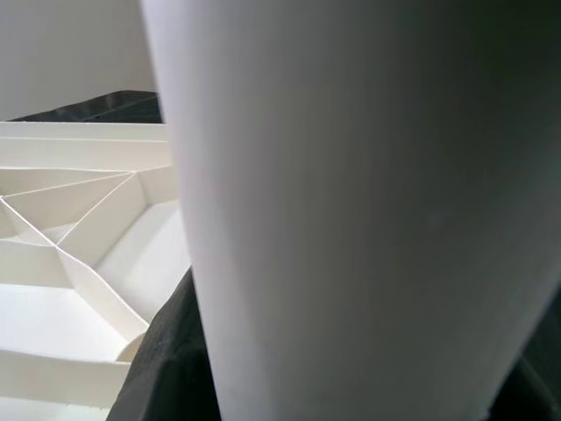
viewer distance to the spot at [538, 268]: 5 cm
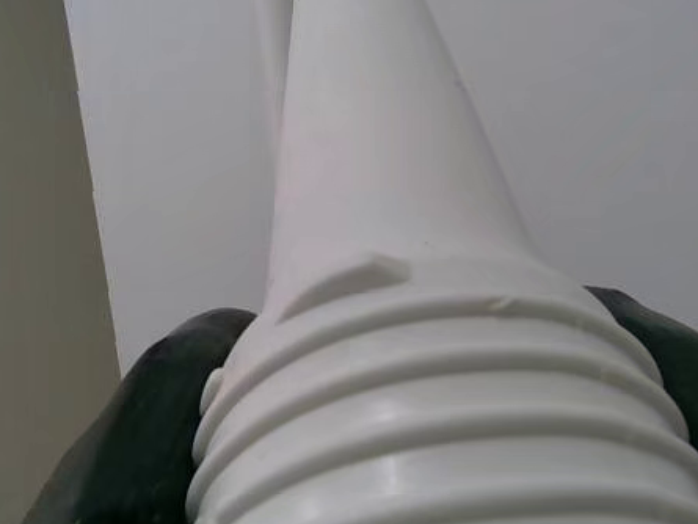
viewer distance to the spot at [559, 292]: 6 cm
